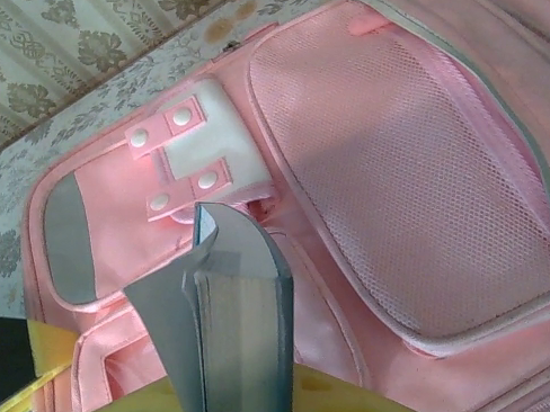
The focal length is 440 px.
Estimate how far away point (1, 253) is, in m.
0.568
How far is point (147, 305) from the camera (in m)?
0.068
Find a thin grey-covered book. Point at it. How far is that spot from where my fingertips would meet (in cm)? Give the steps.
Where the fingertips would meet: pixel (244, 386), depth ≈ 9.3 cm
Thin grey-covered book: pixel (236, 321), depth ≈ 5.8 cm
Forward = object depth − fingertip depth = 5.8 − 9.3 = -3.5 cm
Right of the fingertips ≈ -0.2 cm
Down from the fingertips ≈ -2.2 cm
Total distance = √(forward² + right² + down²) = √((-3.5)² + (-0.2)² + (-2.2)²) = 4.1 cm
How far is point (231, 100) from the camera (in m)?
0.293
